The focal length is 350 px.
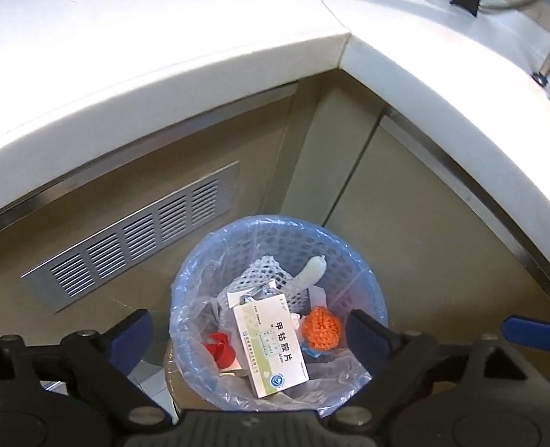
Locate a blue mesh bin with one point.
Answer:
(279, 222)

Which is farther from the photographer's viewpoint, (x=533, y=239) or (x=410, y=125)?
(x=410, y=125)

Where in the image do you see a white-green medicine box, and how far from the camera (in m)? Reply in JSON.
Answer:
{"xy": [271, 345], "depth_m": 0.423}

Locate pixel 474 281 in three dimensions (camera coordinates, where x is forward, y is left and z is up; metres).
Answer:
(0.305, -0.197, -0.056)

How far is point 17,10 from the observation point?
0.22 meters

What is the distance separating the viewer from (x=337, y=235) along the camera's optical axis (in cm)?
44.9

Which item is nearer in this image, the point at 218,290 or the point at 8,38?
the point at 8,38

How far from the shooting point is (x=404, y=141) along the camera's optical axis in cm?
30.6

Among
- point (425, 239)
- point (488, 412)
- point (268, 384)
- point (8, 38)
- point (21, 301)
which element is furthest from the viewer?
point (268, 384)

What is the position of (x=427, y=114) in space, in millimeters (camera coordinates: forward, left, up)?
(252, -122, 86)

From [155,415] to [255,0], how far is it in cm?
32.1

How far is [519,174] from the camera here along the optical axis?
21.2cm

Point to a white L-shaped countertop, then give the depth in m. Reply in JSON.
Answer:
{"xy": [164, 61], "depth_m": 0.188}

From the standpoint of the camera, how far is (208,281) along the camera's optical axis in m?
0.40

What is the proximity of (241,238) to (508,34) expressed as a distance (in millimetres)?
656

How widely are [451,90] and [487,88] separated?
0.08m

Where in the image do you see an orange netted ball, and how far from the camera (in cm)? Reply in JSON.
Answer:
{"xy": [321, 328], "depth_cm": 43.7}

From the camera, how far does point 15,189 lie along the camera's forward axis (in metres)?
0.15

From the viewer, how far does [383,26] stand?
0.30 metres

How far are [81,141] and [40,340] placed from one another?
0.836 feet

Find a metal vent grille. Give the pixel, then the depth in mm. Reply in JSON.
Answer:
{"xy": [131, 236], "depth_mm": 302}

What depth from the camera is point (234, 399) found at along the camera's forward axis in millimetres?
308
